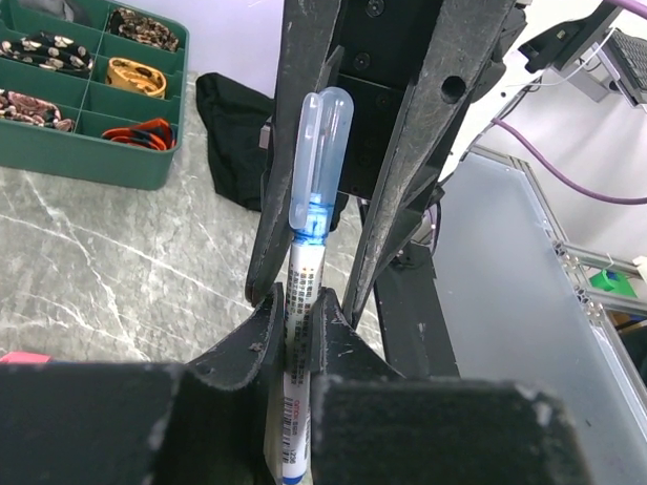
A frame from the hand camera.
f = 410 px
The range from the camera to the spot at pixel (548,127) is 974 millimeters.
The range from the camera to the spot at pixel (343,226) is 679 millimeters.
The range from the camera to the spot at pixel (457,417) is 32 millimeters.
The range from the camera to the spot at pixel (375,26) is 141 millimeters.
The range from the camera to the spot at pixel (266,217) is 128 millimeters.
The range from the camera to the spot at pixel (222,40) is 736 millimeters.
